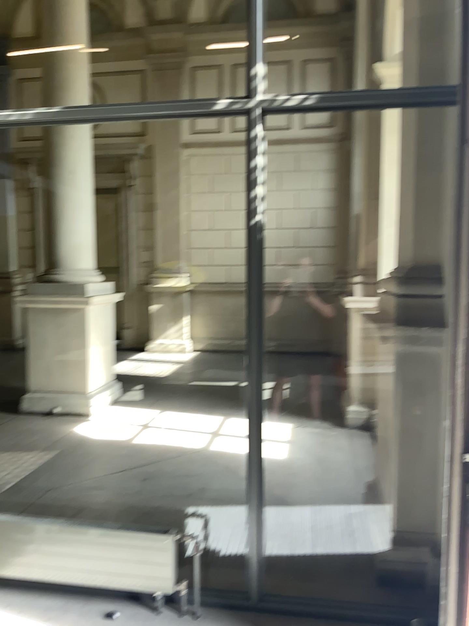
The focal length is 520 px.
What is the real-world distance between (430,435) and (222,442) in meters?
2.40

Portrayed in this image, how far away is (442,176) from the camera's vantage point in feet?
8.31

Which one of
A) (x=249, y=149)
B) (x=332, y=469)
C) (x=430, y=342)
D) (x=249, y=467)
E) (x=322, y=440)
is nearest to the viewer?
(x=249, y=149)

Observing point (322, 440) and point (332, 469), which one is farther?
point (322, 440)

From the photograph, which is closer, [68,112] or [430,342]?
[68,112]

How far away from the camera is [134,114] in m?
2.38

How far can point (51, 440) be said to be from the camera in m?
4.73

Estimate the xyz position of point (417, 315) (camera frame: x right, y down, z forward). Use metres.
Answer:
(0.94, 0.05, 2.65)

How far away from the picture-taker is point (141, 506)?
348cm

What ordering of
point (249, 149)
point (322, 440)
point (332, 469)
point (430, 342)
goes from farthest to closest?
point (322, 440), point (332, 469), point (430, 342), point (249, 149)

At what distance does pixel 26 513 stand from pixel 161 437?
1543mm

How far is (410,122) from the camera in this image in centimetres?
299

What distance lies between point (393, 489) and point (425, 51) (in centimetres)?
229

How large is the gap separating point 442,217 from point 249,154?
0.99 metres

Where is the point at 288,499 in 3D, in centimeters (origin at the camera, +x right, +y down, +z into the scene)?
(37, 132, 356)

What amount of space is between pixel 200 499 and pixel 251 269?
192 centimetres

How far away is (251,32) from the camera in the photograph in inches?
90.4

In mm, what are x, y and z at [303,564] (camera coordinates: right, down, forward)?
(370, 1378, 2775)

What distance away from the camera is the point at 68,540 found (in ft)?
8.15

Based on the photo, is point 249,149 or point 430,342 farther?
point 430,342

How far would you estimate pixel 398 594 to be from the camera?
8.13 feet

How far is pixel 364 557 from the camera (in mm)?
2838

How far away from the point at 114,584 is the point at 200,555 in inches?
22.2
